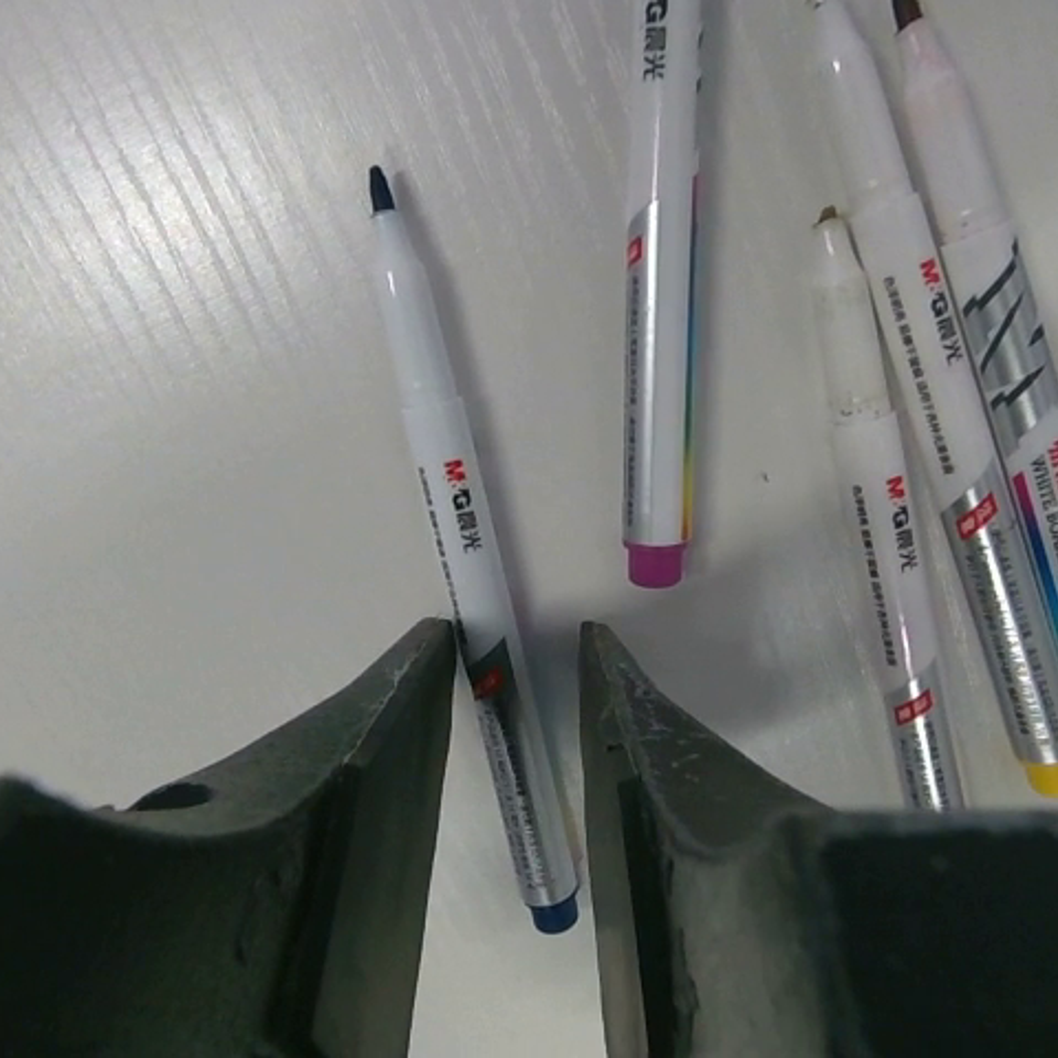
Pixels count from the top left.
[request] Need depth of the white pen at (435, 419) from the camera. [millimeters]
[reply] ~138 millimeters.
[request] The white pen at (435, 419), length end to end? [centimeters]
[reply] ~13.6 centimeters.
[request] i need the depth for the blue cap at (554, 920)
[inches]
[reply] ~6.3 inches.
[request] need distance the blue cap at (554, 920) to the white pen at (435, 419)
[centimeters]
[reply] ~9.5 centimeters.
